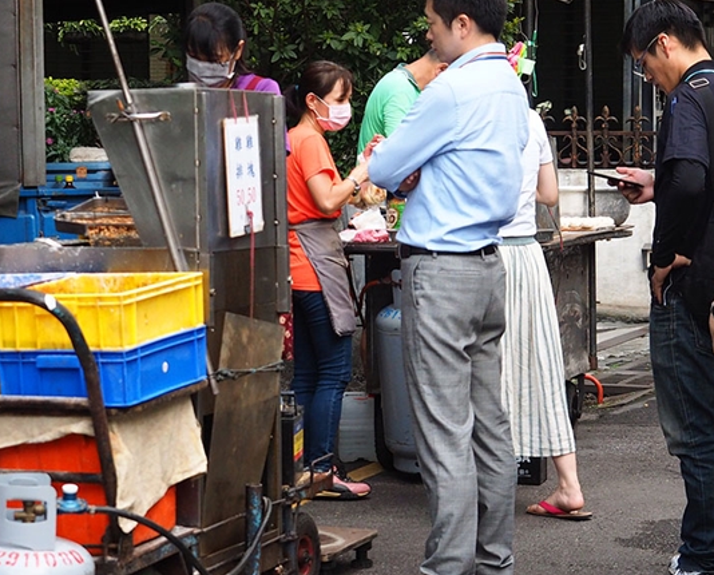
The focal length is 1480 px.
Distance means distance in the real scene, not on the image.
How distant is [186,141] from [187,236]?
30 centimetres

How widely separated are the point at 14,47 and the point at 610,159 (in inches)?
272

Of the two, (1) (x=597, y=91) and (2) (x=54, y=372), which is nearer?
(2) (x=54, y=372)

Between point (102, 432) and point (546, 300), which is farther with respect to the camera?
point (546, 300)

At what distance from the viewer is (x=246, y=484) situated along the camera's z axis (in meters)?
4.89

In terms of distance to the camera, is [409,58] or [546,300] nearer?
[546,300]

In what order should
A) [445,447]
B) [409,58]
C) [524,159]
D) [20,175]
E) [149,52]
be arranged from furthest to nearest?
[149,52] → [409,58] → [20,175] → [524,159] → [445,447]

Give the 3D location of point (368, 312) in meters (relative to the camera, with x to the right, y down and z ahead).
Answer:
(0.06, 0.12, 7.25)

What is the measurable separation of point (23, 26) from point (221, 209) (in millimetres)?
3217

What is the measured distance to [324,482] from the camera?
5424mm

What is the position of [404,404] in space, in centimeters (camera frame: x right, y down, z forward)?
(23, 56, 708)

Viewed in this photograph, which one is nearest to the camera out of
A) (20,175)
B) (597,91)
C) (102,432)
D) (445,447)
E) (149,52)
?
(102,432)

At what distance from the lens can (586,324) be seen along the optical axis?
8.06 metres

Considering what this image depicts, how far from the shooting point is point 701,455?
519cm

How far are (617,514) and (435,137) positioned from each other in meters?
2.45

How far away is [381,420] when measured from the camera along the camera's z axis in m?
7.35

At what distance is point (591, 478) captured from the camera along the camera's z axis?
23.6 feet

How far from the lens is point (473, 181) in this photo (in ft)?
16.0

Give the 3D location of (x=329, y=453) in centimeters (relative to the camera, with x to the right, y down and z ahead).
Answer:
(-12, 72, 641)

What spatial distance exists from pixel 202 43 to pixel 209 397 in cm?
175

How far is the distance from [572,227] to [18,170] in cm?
296

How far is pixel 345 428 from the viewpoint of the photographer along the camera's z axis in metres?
7.45

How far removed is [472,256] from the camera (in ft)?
16.1
